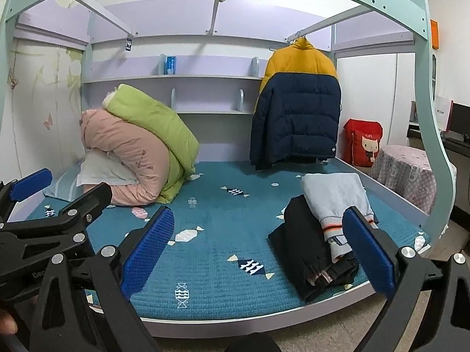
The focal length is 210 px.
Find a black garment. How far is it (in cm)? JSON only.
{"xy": [301, 248], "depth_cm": 52.7}
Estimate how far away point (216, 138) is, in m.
1.50
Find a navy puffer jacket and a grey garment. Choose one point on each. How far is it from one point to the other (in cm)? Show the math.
Navy puffer jacket: pixel (297, 114), depth ~ 124.5 cm
Grey garment: pixel (329, 194), depth ~ 58.7 cm
Gap in the image plane ~ 34.7 cm
Depth gap = 124.5 - 58.7 = 65.8 cm
Total distance = sqrt(gap in the image plane**2 + depth gap**2) = sqrt(34.7**2 + 65.8**2) = 74.4 cm
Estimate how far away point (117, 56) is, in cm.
113.6
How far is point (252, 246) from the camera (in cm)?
72.1
